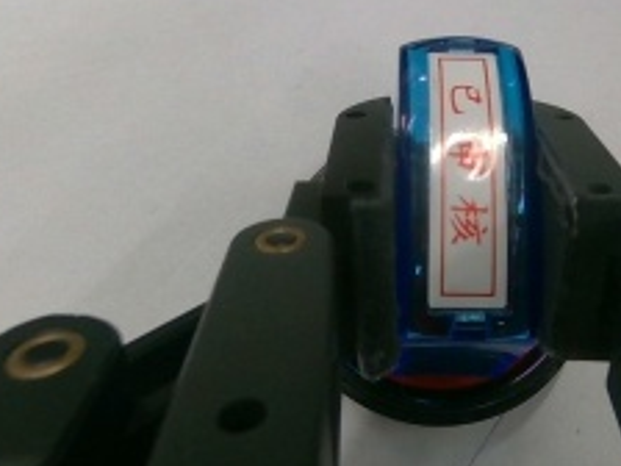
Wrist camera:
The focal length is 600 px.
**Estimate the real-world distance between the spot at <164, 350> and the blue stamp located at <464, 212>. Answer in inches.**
Estimated: 1.9 inches.

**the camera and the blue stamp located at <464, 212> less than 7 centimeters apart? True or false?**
False

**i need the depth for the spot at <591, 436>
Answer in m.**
Estimated at 0.127 meters.

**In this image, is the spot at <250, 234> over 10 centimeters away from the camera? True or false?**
False

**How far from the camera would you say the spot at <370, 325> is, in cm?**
Its depth is about 9.2 centimeters.

